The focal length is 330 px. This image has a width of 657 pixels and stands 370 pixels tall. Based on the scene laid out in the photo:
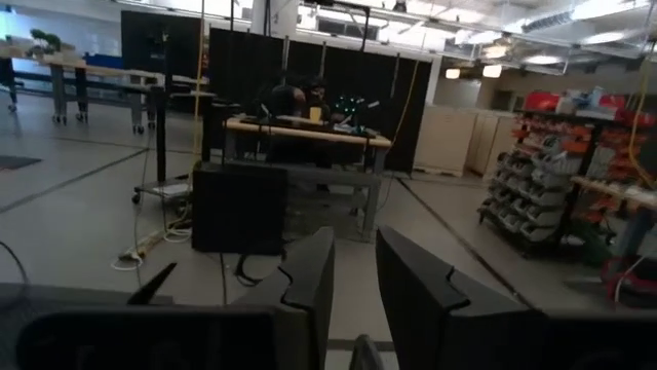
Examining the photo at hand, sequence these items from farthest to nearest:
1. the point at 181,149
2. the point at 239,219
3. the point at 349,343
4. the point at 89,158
the point at 181,149 → the point at 89,158 → the point at 239,219 → the point at 349,343

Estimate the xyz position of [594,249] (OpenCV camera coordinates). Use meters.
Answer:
(2.422, 0.557, 3.014)

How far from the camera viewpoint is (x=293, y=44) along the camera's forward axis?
4.646 metres

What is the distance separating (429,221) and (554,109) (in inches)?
62.91

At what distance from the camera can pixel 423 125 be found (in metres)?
5.506

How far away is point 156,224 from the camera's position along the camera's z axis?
2.341 m

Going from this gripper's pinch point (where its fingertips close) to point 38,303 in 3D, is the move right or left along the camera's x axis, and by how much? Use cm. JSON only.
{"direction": "left", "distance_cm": 53.5}

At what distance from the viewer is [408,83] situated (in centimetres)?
505.9

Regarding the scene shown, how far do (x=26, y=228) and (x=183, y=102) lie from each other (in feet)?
4.145

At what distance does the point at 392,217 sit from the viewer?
3.582 meters

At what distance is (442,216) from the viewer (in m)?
3.824

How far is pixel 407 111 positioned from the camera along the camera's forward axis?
17.079 feet

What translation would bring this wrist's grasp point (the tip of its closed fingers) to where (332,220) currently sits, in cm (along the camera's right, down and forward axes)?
(0.3, 28.4, 305.1)

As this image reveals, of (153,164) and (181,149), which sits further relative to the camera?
(181,149)

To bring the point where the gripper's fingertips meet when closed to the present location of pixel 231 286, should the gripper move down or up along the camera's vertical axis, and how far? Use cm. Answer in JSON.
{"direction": "down", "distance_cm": 52.3}

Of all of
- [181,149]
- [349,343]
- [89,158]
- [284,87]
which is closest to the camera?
[349,343]

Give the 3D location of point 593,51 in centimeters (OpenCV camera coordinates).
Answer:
(409.9, -212.4, 511.9)

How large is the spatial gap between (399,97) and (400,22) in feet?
3.985

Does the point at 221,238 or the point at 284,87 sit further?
the point at 284,87

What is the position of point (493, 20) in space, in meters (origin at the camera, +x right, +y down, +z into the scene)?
(2.601, -2.692, 5.269)

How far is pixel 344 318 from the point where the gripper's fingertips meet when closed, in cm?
191.0

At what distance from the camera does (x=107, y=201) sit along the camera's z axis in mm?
2563

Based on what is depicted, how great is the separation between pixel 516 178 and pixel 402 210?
1219 mm

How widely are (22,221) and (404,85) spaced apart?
4.641m

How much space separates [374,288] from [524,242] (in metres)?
1.832

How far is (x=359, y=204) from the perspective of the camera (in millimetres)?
3076

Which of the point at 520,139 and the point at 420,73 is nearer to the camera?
the point at 520,139
